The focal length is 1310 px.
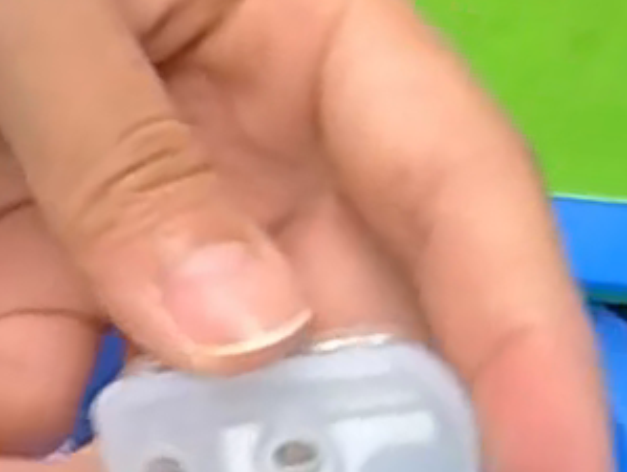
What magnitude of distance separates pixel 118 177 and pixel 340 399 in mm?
32

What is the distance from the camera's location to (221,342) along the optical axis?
5.03 inches

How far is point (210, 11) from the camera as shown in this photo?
0.150m

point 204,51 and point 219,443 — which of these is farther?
point 204,51

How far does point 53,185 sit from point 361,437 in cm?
4.1

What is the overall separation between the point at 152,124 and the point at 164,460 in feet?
0.113

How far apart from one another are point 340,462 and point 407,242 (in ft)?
0.081

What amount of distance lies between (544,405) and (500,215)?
21 mm

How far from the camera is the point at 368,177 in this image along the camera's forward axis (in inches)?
5.51

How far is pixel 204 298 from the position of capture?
0.426ft

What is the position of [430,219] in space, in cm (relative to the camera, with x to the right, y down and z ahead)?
(1.2, -0.2, 13.6)

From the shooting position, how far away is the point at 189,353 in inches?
5.07

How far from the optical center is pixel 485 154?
0.446 ft

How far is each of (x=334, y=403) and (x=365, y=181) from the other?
0.025m

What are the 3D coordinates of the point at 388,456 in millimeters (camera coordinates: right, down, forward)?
(7, 22, 130)

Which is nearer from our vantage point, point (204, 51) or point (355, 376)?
point (355, 376)

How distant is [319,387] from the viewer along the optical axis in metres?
0.130

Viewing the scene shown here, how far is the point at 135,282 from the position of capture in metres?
0.133

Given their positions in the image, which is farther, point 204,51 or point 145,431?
point 204,51

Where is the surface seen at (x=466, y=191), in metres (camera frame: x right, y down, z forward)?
(0.015, -0.004, 0.134)

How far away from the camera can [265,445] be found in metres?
0.132
